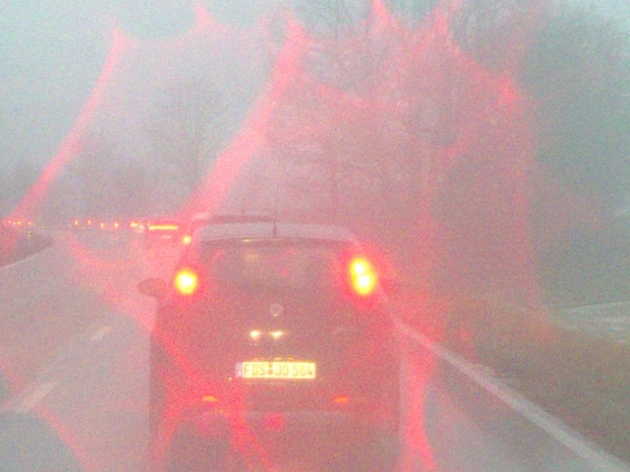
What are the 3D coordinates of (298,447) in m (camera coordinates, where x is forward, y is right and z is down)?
(17.45, -0.10, 1.31)

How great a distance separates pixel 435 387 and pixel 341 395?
593mm

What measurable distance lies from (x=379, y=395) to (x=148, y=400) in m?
1.45

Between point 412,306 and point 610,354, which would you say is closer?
point 412,306

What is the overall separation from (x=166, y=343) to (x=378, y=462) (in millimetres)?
1522

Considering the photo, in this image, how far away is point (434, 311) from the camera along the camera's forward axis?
1744cm

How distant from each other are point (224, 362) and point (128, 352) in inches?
24.9

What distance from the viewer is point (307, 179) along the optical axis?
17.7 m

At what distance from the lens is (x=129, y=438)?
1699 cm

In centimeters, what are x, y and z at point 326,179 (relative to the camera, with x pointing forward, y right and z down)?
(1782, 7, -35)

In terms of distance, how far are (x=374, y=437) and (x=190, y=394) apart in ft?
3.89

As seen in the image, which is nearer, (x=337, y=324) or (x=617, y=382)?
(x=337, y=324)

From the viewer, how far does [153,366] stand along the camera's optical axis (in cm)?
1742

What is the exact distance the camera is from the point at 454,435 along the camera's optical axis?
17.4 meters

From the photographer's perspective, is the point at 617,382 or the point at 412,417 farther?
the point at 617,382

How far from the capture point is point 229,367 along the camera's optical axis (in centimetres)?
1746

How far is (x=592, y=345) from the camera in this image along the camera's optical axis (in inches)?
821

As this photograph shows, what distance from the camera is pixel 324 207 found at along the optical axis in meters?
17.6

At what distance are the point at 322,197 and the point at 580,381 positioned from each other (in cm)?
413

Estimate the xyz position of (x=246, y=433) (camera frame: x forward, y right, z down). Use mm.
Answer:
(17506, -429, 1229)

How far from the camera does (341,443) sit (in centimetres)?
1751
